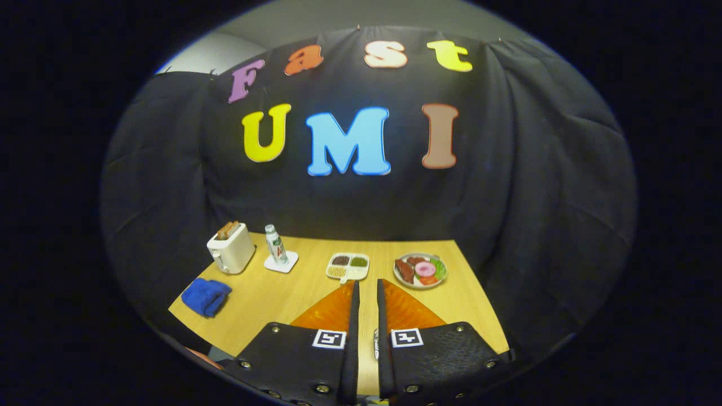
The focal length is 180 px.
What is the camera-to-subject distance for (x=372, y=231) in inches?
33.29

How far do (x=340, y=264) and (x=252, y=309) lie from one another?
0.408 m

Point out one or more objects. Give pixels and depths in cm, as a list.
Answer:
- sectioned tray [348, 266]: 69.1 cm
- food plate [420, 270]: 62.4 cm

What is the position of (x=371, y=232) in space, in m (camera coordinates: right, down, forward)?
(0.027, 0.118, 0.848)

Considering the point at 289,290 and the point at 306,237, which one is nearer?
the point at 289,290

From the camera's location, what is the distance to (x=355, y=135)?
670 millimetres

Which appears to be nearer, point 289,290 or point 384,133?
point 289,290

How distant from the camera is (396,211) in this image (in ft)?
2.566

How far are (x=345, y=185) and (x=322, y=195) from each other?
0.393 feet

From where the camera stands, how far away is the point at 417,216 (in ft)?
2.545

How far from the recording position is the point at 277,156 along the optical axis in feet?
2.485

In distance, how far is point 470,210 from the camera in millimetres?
713

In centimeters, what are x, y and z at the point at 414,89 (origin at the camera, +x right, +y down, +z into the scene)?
(18.9, -53.8, 55.1)

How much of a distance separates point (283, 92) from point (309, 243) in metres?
0.871

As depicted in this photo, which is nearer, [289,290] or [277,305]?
[277,305]

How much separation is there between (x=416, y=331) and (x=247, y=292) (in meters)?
0.723

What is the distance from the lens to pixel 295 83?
1.972 feet

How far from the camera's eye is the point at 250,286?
56.9 centimetres
